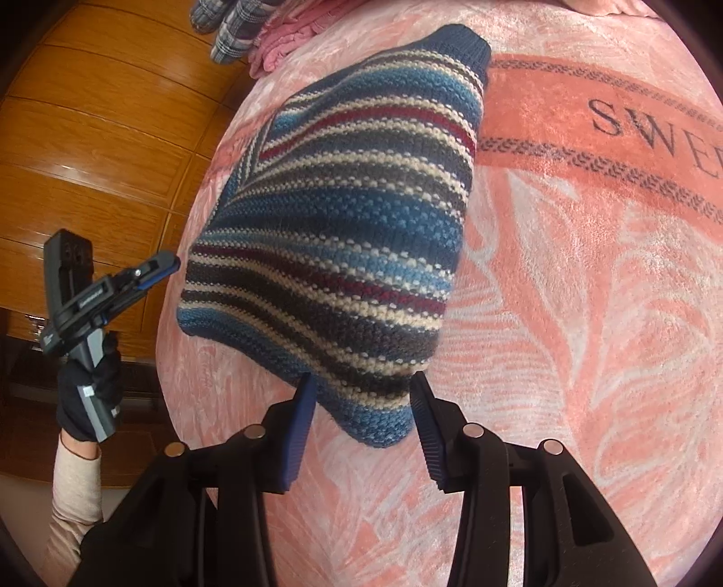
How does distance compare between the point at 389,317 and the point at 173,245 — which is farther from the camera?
the point at 173,245

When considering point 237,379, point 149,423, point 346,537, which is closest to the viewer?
point 346,537

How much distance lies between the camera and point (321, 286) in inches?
5.65

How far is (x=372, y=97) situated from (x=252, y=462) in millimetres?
182

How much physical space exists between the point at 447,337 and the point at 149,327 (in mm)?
1793

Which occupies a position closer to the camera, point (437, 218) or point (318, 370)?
point (437, 218)

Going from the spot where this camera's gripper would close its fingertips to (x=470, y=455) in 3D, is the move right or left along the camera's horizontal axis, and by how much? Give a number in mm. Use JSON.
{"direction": "right", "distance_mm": 31}

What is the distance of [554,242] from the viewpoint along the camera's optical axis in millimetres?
127

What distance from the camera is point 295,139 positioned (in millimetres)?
181

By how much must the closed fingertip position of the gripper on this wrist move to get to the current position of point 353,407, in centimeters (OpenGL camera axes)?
(-0.6, -1.7, -1.2)

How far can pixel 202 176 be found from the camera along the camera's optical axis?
1351 millimetres

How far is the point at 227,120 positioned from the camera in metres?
1.327

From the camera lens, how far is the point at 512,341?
0.137 metres

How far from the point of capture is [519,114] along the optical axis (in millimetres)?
140

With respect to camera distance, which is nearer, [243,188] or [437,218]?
[437,218]

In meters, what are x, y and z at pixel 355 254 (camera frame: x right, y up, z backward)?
(-0.003, 0.025, -0.131)

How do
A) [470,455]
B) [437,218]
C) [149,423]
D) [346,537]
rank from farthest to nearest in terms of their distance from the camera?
[149,423]
[346,537]
[437,218]
[470,455]

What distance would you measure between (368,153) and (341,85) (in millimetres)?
81

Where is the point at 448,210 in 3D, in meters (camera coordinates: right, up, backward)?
(0.041, 0.046, -0.122)

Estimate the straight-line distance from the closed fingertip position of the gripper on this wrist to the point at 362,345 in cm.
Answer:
1.9

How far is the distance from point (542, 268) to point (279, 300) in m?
0.159

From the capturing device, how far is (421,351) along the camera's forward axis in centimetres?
13.4

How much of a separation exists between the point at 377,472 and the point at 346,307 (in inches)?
4.94

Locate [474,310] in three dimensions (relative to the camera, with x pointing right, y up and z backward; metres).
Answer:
(0.066, -0.002, -0.153)

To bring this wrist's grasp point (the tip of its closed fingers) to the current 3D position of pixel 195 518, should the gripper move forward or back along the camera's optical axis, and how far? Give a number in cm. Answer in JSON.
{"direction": "back", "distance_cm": 8.4}

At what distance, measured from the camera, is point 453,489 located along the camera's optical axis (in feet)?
0.214

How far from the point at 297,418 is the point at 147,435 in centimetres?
326.1
